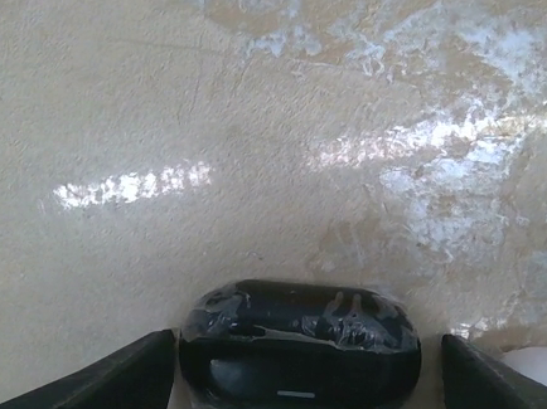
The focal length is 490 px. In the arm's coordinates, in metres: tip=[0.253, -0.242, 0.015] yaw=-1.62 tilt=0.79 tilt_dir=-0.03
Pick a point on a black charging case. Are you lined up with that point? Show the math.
Black charging case: pixel (272, 350)
Going straight down, the gripper lands at: (306, 346)
Gap right in the image ≈ -0.007 m
Gap up in the image ≈ 0.004 m
Image right, in the arm's axes = (cos(yaw), sin(yaw)) = (cos(-1.62), sin(-1.62)) = (-0.049, -0.999)
Image up, in the arm's axes = (-sin(yaw), cos(yaw)) = (0.999, -0.049)
Move = gap right × image right + gap up × image up = -0.007 × (-0.049, -0.999) + 0.004 × (0.999, -0.049) = (0.004, 0.007) m
Target = tip + move = (0.253, -0.242) + (0.004, 0.007) = (0.257, -0.235) m
Length of the move = √(0.004² + 0.007²) = 0.008 m
Lined up (within 0.02 m)? 0.008 < 0.02, so yes
